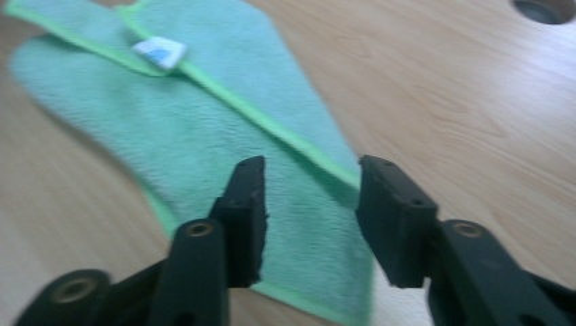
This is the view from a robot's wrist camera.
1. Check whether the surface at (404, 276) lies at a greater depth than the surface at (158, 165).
no
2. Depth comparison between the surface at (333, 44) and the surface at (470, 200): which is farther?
the surface at (333, 44)
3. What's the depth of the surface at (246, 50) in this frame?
~19.7 cm
